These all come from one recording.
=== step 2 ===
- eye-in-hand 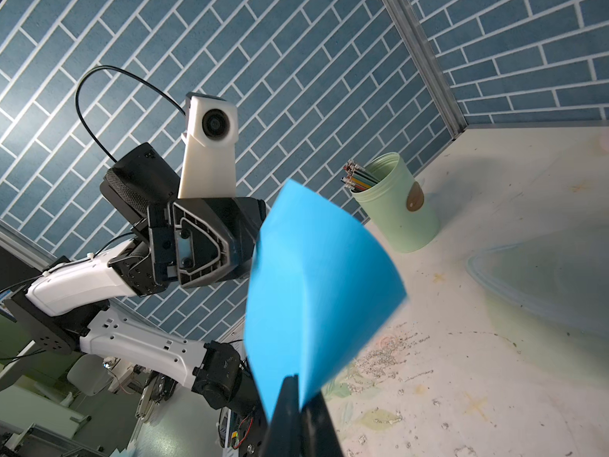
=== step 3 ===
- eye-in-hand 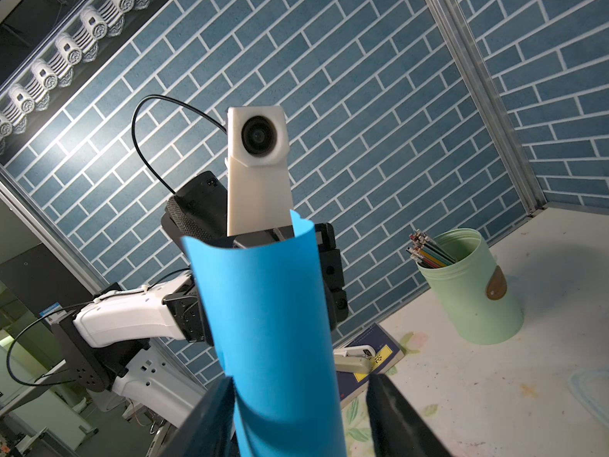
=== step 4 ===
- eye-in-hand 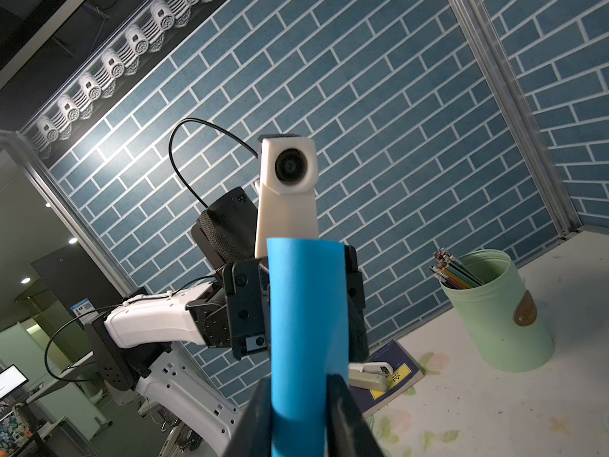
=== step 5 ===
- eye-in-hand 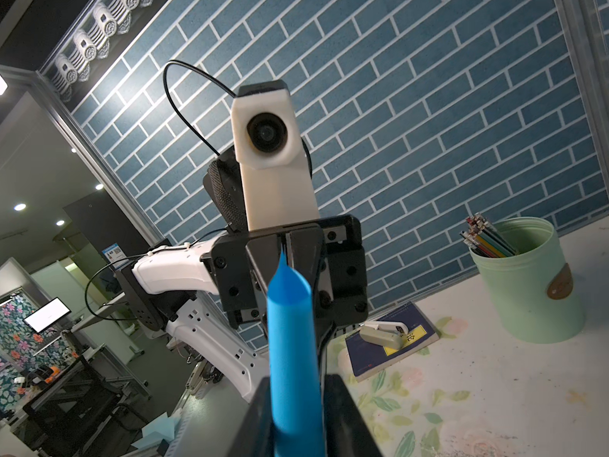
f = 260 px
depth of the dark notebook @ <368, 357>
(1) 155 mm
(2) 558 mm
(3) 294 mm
(2) 558 mm
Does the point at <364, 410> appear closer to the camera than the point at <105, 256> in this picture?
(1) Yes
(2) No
(1) Yes
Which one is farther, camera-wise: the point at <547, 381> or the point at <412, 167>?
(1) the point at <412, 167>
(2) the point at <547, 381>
(1) the point at <412, 167>
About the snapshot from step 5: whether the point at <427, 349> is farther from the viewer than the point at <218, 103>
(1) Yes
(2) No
(2) No
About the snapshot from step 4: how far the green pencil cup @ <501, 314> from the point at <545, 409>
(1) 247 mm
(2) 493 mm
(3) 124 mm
(3) 124 mm
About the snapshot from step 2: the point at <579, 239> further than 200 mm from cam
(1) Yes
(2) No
(1) Yes
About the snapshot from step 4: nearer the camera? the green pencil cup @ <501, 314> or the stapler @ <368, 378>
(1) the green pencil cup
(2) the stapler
(1) the green pencil cup
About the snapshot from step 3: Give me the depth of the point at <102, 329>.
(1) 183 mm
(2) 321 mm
(2) 321 mm
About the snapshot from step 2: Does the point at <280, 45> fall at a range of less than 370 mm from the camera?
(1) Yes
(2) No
(2) No
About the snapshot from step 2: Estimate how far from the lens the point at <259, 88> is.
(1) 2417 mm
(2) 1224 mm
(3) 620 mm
(3) 620 mm
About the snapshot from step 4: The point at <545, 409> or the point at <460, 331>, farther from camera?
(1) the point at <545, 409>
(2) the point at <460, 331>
(2) the point at <460, 331>
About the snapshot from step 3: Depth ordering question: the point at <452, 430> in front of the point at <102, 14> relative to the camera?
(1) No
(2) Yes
(2) Yes
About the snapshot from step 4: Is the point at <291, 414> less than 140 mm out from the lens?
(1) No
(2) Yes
(2) Yes
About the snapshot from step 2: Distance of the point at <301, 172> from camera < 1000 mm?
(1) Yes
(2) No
(1) Yes
